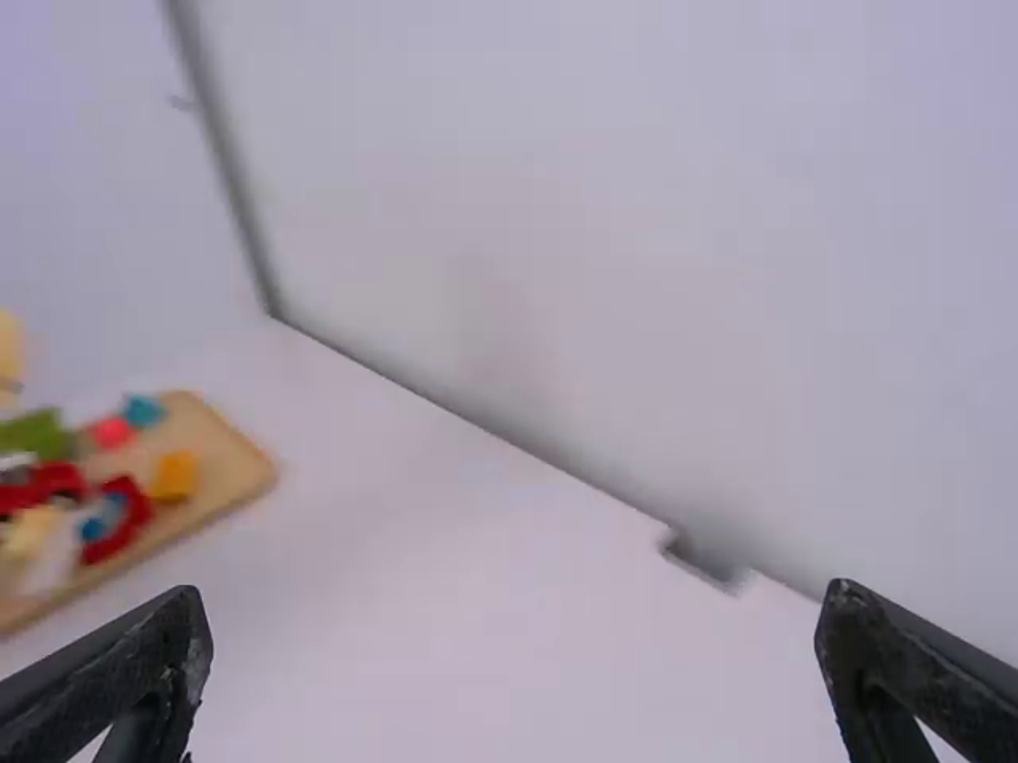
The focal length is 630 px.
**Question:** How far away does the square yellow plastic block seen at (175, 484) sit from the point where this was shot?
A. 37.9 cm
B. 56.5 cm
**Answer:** B

